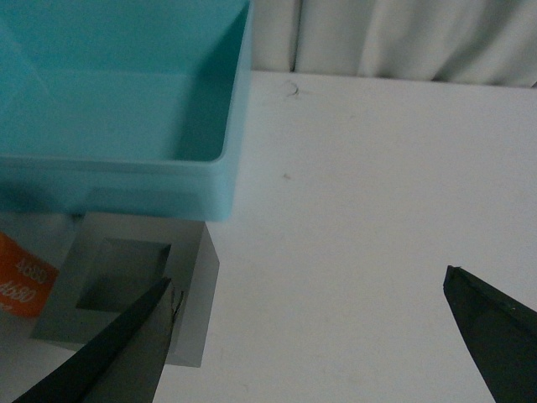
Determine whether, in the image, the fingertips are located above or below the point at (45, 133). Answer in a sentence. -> In the image, the fingertips are below the point at (45, 133).
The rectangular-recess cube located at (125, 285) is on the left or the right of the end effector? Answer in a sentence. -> From the hand's current position, the rectangular-recess cube located at (125, 285) is to the left.
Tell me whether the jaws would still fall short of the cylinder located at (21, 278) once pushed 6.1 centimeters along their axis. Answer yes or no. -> yes
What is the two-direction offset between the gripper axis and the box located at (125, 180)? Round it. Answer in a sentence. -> The alignment correction needed for the box located at (125, 180) in the end effector's frame is 12 centimeters to the left and 5 centimeters down.
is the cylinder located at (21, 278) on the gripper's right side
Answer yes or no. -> no
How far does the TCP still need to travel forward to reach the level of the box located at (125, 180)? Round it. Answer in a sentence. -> Only counting the approach direction, the box located at (125, 180) is forward of the fingertip plane by 16 centimeters.
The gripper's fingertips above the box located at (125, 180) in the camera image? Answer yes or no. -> No.
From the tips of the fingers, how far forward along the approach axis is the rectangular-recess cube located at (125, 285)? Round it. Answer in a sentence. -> To be level with the rectangular-recess cube located at (125, 285), the gripper must still advance 9 centimeters.
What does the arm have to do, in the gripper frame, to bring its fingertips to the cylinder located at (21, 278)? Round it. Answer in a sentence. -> Measured from the fingertips in the tool frame, the cylinder located at (21, 278) lies 19 centimeters to the left, 10 centimeters down and 11 centimeters forward.
